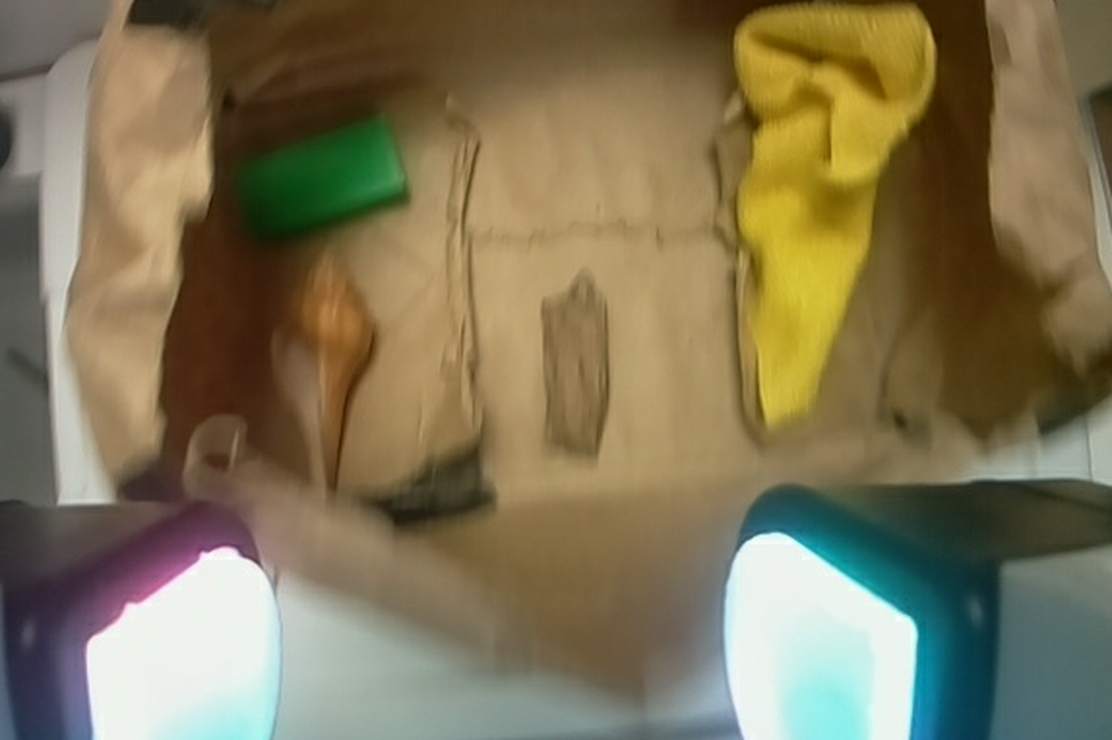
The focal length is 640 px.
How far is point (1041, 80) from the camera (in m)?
0.144
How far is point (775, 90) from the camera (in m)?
0.216
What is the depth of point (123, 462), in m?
0.125
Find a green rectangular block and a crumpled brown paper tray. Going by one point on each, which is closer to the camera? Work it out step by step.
Green rectangular block: pixel (324, 177), depth ≈ 24.2 cm
Crumpled brown paper tray: pixel (103, 235), depth ≈ 14.4 cm
Comparison: 14.4 < 24.2
Answer: crumpled brown paper tray
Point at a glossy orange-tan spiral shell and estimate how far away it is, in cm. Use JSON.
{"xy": [330, 347], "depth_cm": 22.7}
